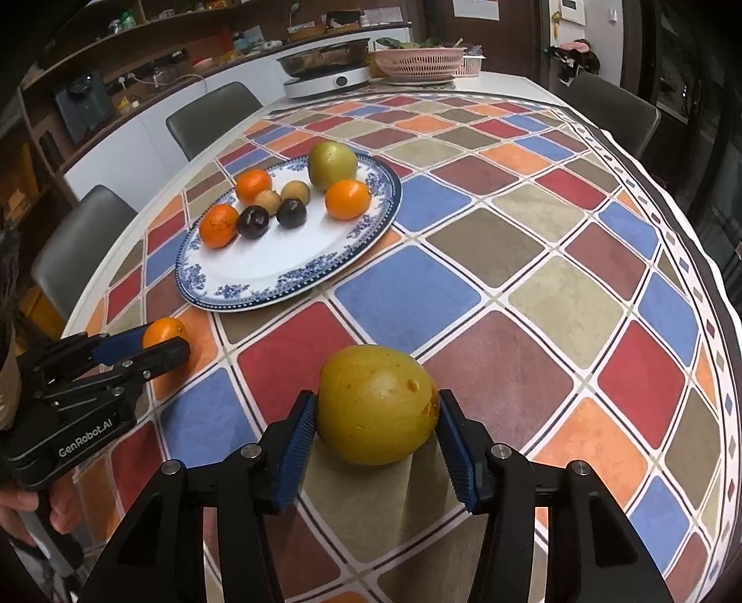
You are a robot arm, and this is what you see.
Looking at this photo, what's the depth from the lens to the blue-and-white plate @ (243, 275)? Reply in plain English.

In camera coordinates, the blue-and-white plate @ (243, 275) has a depth of 8.0in.

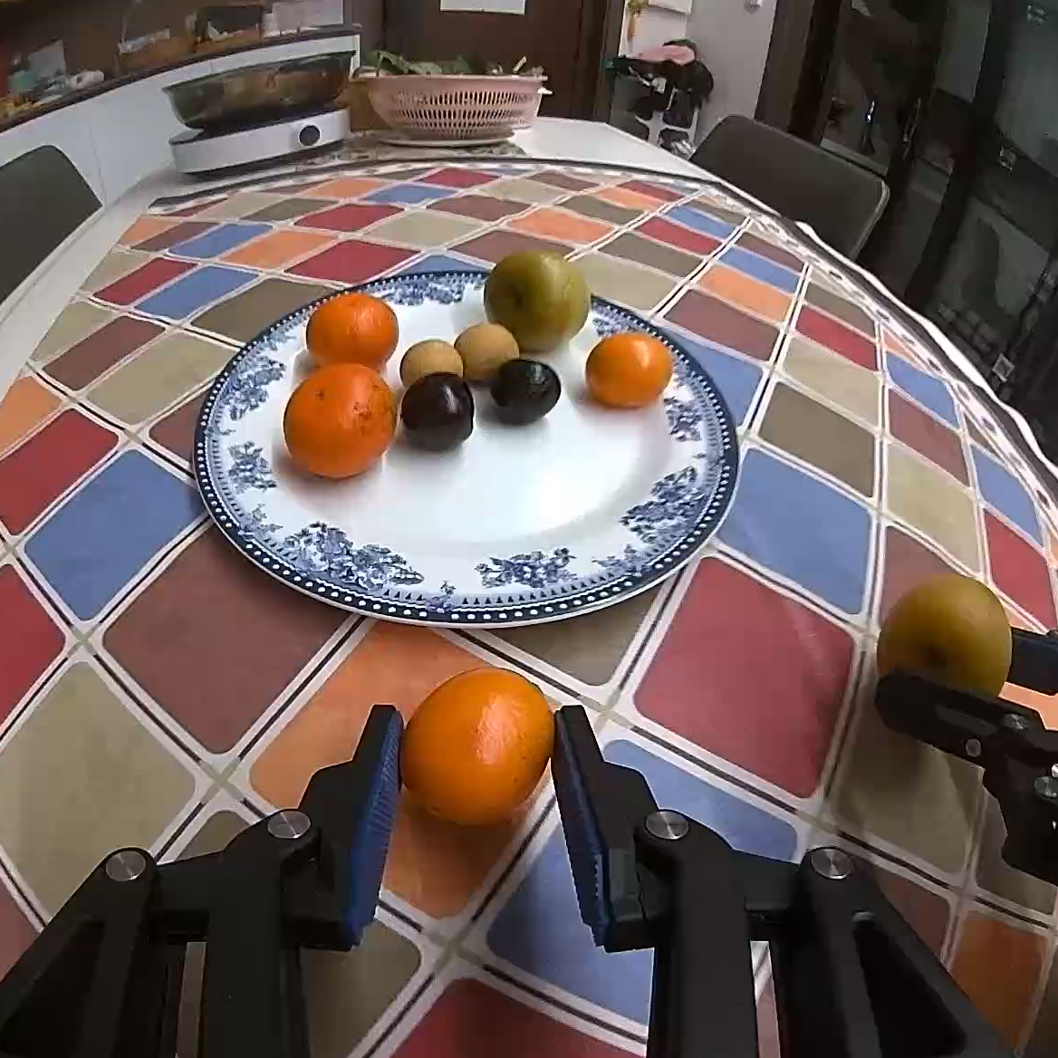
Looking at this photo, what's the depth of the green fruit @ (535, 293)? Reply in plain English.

In camera coordinates, the green fruit @ (535, 293) has a depth of 8.6in.

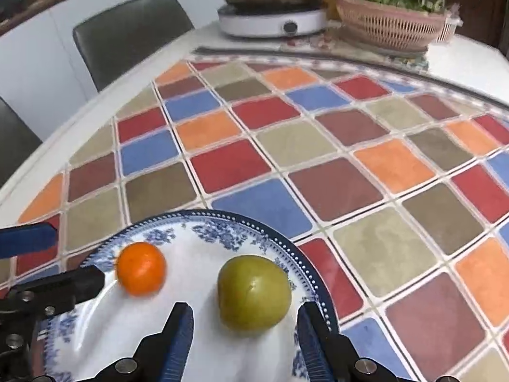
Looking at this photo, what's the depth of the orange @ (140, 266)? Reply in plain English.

In camera coordinates, the orange @ (140, 266) has a depth of 7.7in.

